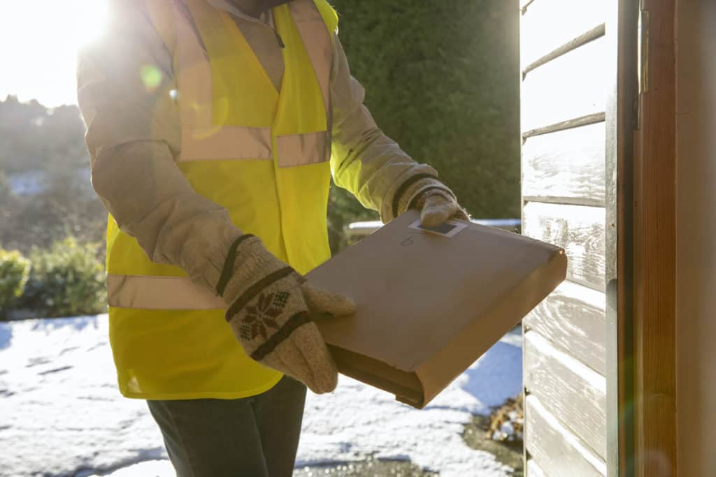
1. In the actual world, the jacket sleeve at x=369, y=150 is how far from the reflective stripe on vest at x=158, y=293?
Roughly 0.46 meters.
2. Find the distance between the knit glove at x=279, y=315 and the cardboard package at x=431, y=301.
Around 0.21 meters, point to point.
3. Compare the depth of the reflective stripe on vest at x=158, y=293 and the knit glove at x=279, y=315; which is closer to the camera?
the knit glove
4. Does the jacket sleeve at x=369, y=150 sit beyond the 2.2 meters mark from the camera? (Y/N)
N.
5. Please compare the point at x=266, y=202 and the cardboard package at x=431, y=301 and say which is nearer to the camera.
Pretty sure it's the cardboard package at x=431, y=301.
6. Range to the point at x=201, y=72?
The depth is 1.50 meters.
